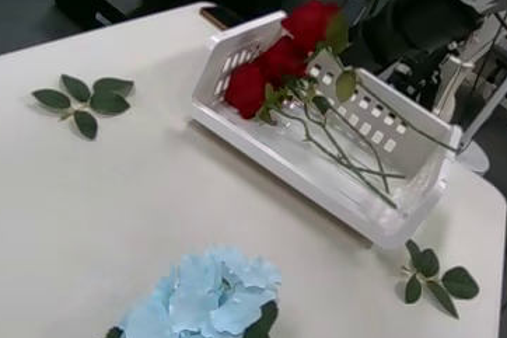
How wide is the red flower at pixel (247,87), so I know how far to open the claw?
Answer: 6.4 cm.
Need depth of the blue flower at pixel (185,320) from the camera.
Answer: 40.6 cm.
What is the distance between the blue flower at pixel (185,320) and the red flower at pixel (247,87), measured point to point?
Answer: 44.6 cm.
